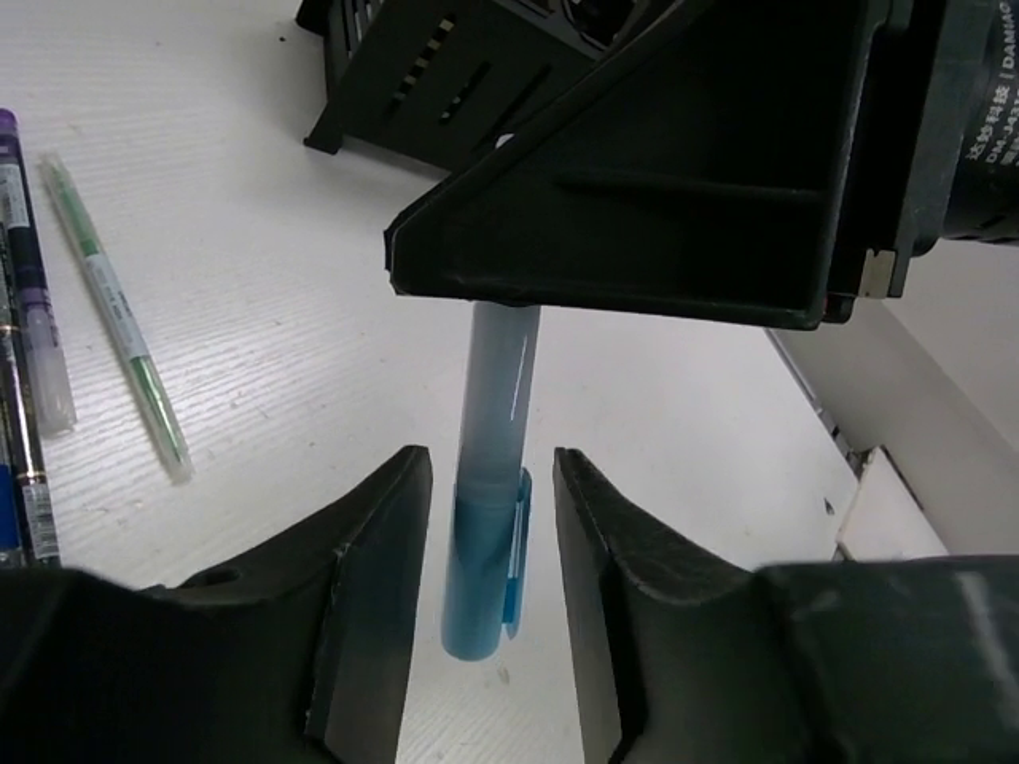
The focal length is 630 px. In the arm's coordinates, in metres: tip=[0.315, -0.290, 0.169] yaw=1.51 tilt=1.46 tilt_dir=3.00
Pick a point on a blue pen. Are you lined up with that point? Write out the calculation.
Blue pen: at (486, 543)
Spot straight below the gripper: (489, 458)
Error right in the image ~ 0.000 m
Error up in the image ~ -0.020 m
Image right, in the arm's axes = (cos(yaw), sin(yaw)) = (cos(1.51), sin(1.51)) = (0.061, 0.998)
Image up, in the arm's axes = (-sin(yaw), cos(yaw)) = (-0.998, 0.061)
Move = error right * image right + error up * image up = 0.000 * (0.061, 0.998) + (-0.020) * (-0.998, 0.061) = (0.020, -0.001) m
Goal = tip + move = (0.315, -0.290) + (0.020, -0.001) = (0.335, -0.291) m
Distance to move = sqrt(0.020**2 + (-0.001)**2) = 0.02002 m
Lined up (within 0.02 m)? 0.02002 >= 0.02, so no
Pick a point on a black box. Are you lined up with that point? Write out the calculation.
Black box: at (417, 81)
Spot straight below the gripper: (489, 458)
Error right in the image ~ 0.000 m
Error up in the image ~ 0.249 m
Image right, in the arm's axes = (cos(yaw), sin(yaw)) = (cos(1.51), sin(1.51)) = (0.061, 0.998)
Image up, in the arm's axes = (-sin(yaw), cos(yaw)) = (-0.998, 0.061)
Move = error right * image right + error up * image up = 0.000 * (0.061, 0.998) + 0.249 * (-0.998, 0.061) = (-0.249, 0.015) m
Goal = tip + move = (0.315, -0.290) + (-0.249, 0.015) = (0.066, -0.275) m
Distance to move = sqrt((-0.249)**2 + 0.015**2) = 0.249 m
Lined up (within 0.02 m)? 0.249 >= 0.02, so no
